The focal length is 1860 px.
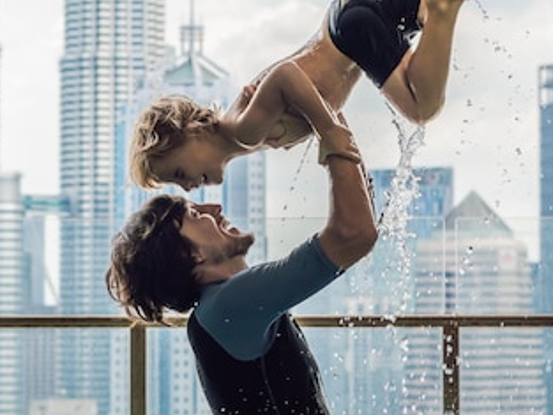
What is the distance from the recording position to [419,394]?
8.68m

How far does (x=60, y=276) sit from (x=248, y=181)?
4654 cm

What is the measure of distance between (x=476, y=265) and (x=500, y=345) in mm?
654

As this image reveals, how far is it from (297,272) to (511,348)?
4426mm

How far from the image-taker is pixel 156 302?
5249 millimetres

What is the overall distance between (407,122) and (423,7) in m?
0.52

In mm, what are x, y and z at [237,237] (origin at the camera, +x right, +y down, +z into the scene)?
(-111, 86, 5305)

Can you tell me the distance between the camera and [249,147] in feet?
17.4

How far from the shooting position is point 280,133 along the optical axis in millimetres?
5286

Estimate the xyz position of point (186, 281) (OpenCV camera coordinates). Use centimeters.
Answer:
(-25, 21, 521)

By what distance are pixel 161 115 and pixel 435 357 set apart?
2839 millimetres

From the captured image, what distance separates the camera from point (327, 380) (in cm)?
906

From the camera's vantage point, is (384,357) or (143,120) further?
(384,357)

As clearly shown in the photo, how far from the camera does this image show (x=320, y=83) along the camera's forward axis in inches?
221

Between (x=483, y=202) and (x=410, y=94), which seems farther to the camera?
(x=483, y=202)

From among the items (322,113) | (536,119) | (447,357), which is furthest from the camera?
(536,119)

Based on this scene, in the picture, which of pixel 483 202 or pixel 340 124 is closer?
pixel 340 124

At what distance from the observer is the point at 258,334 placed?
16.7 ft

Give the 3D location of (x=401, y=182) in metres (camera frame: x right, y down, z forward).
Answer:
(0.42, -0.08, 6.33)

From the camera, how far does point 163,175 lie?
17.3 feet

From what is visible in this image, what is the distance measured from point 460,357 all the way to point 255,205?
5536cm

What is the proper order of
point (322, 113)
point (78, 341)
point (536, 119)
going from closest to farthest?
point (322, 113) < point (78, 341) < point (536, 119)

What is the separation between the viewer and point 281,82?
508cm
